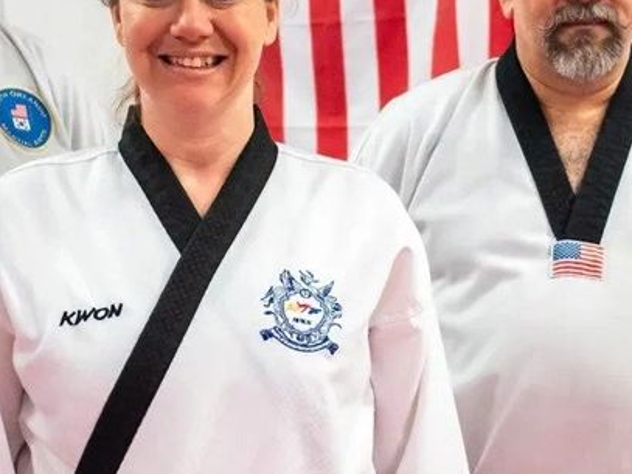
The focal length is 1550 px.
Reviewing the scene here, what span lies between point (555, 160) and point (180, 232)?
2.39 feet

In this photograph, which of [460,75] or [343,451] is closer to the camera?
[343,451]

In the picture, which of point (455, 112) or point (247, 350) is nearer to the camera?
point (247, 350)

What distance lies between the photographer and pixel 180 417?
6.17 feet

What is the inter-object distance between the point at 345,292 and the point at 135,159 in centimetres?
33

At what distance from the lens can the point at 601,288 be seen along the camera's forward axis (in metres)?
2.37

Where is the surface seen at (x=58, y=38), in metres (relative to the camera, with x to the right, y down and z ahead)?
(-0.62, -0.49, 3.98)

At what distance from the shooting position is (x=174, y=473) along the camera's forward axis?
6.15 feet

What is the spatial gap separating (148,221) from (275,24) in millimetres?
367

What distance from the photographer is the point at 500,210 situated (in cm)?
244

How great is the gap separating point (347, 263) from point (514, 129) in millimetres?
628

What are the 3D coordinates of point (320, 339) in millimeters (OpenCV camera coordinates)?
(6, 126, 1930)

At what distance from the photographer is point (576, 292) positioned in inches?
93.0

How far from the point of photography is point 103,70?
3962 millimetres

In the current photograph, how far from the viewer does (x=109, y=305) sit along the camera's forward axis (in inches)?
76.2

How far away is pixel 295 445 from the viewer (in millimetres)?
1897

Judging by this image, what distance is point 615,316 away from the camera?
2343 mm

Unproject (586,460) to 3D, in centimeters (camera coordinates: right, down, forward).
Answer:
(40, 34, 231)

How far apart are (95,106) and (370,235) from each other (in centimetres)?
80

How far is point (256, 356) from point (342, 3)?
6.80 ft

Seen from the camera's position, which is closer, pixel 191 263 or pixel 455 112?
pixel 191 263
